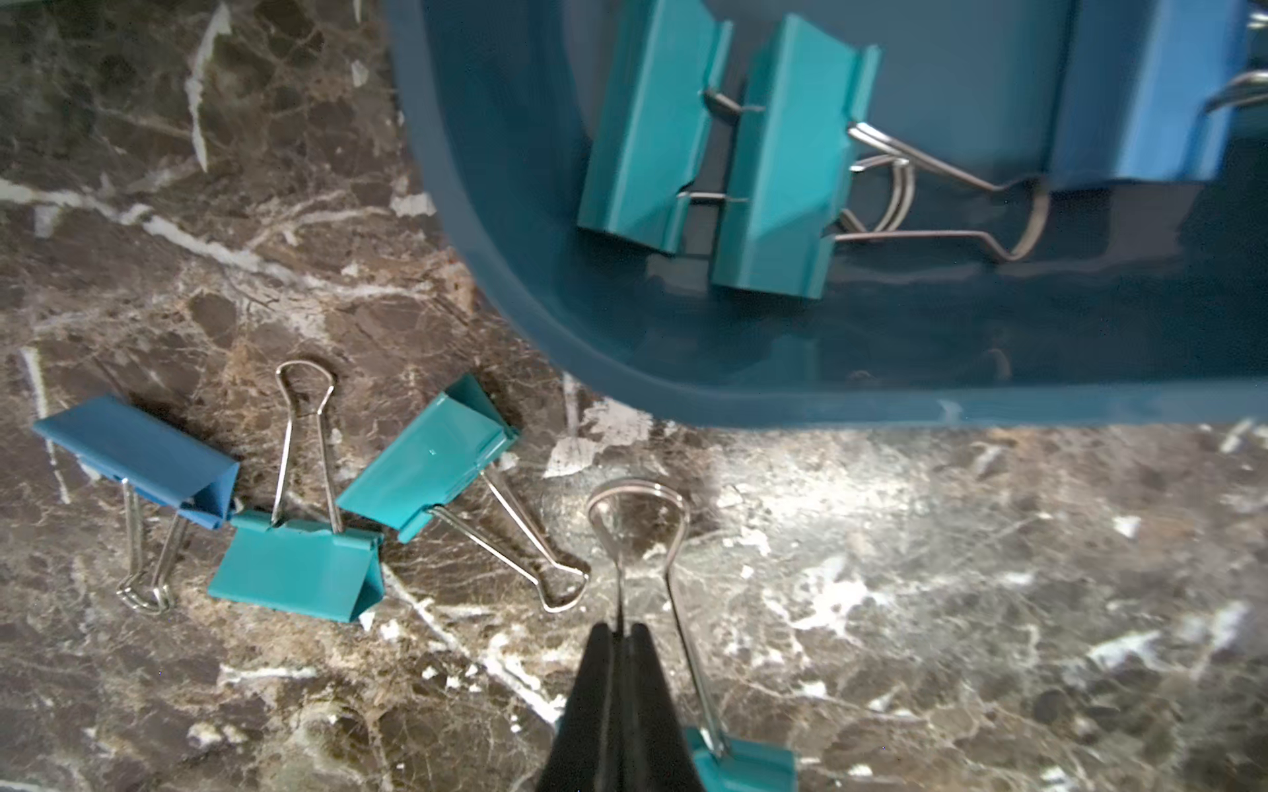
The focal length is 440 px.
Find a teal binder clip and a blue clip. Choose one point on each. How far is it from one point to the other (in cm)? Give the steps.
Teal binder clip: pixel (446, 449), depth ≈ 13.3 cm
Blue clip: pixel (125, 443), depth ≈ 14.2 cm
Difference in the image plane ≈ 10.7 cm
Depth difference = 14.2 - 13.3 = 0.9 cm
Distance = √(difference in the image plane² + depth difference²) = √(10.7² + 0.9²) = 10.7 cm
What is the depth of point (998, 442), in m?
0.131
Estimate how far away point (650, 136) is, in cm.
10.4
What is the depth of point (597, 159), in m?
0.109
